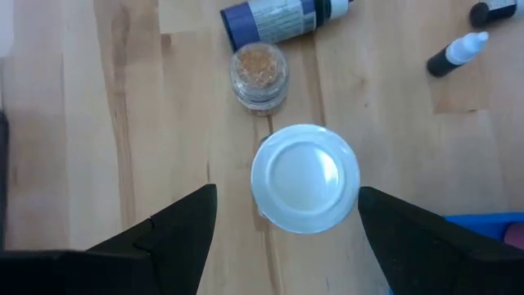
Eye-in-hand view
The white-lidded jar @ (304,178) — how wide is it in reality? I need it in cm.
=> roughly 4.4cm
